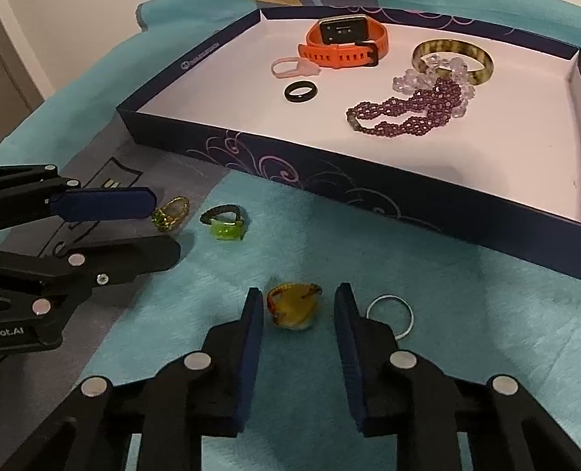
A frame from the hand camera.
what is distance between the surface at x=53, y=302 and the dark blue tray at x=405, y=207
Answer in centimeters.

I get 14.0 cm.

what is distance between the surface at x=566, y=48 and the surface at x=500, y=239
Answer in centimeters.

I get 18.8 cm.

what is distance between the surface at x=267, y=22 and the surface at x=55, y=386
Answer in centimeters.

I get 34.4 cm.

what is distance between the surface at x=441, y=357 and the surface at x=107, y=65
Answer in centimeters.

I get 50.5 cm.

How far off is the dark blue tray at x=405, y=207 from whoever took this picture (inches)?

I'd estimate 5.3 in.

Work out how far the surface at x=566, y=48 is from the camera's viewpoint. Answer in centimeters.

It's about 16.0 cm away.

